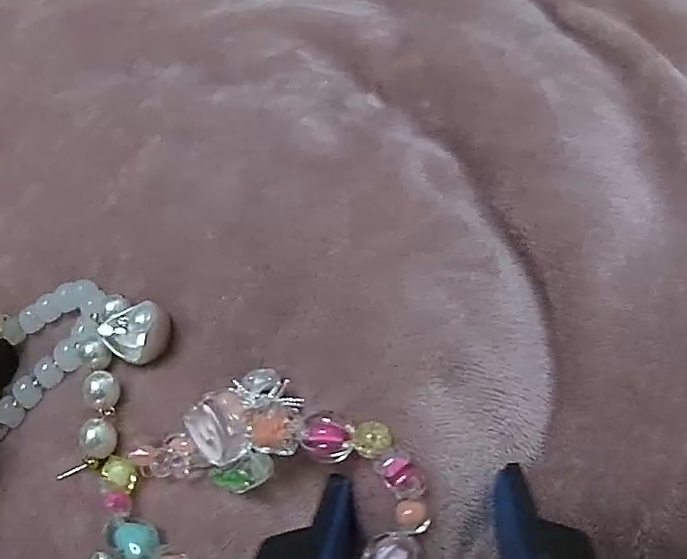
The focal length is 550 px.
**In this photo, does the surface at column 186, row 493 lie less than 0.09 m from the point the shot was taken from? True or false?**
False

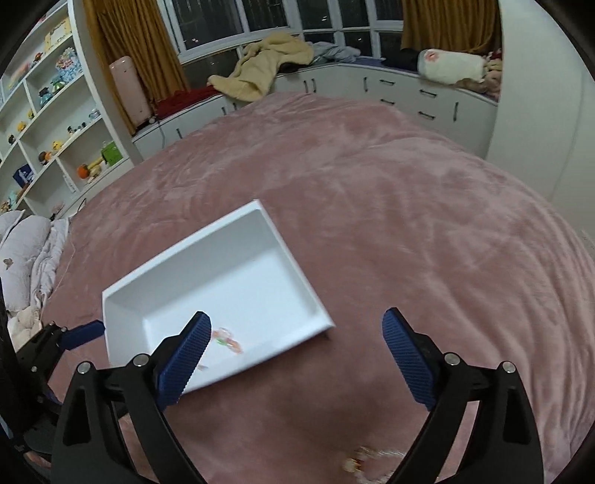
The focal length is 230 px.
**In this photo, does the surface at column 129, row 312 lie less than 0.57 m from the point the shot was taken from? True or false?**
True

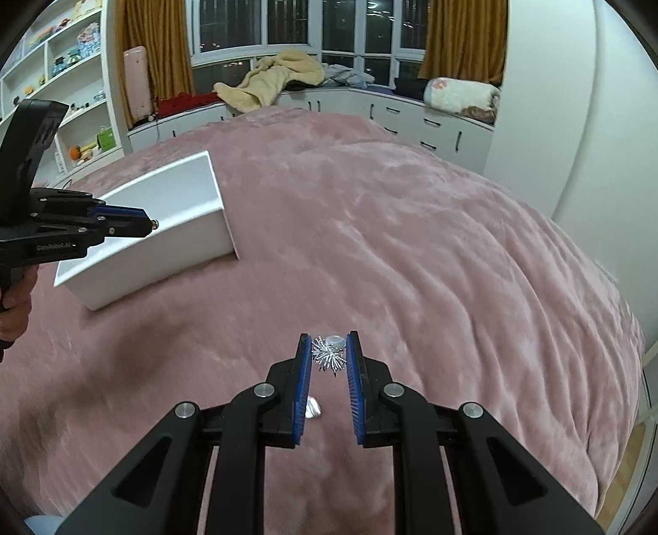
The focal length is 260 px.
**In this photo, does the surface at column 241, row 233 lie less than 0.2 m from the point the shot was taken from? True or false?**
False

